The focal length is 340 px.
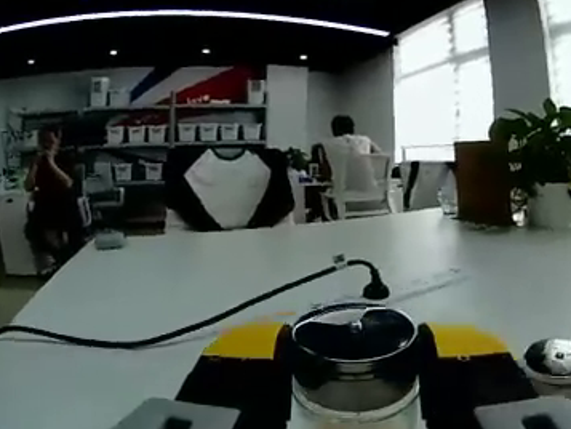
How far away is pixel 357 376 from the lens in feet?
0.30

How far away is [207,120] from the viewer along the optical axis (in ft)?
16.06

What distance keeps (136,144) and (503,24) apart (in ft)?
15.83

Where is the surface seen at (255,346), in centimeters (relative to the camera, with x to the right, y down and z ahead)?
(-1.0, 3.9, 9.5)

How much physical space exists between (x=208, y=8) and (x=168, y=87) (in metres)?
2.02

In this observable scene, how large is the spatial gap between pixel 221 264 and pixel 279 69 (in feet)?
16.40

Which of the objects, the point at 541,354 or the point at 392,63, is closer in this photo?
the point at 541,354

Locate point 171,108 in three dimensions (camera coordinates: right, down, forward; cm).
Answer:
(-173.4, -149.4, 460.8)

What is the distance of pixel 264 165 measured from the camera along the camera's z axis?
4.116 feet

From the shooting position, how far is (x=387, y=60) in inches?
162.97

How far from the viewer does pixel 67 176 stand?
251.6 cm

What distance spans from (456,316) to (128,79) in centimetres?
552.6

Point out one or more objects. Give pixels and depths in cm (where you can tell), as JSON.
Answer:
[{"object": "glass seasoning bottle", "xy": [352, 421]}, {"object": "potted plant", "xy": [555, 157], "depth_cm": 66.2}, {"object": "white table", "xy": [155, 389], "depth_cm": 26.4}, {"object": "low jar", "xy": [559, 360], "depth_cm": 11.9}, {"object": "black cable", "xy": [203, 325]}]

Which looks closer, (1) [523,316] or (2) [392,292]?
(1) [523,316]

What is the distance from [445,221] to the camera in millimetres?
943

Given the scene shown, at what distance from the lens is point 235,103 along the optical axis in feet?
15.94

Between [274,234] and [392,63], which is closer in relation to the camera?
[274,234]

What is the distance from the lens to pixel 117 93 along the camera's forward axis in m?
4.43
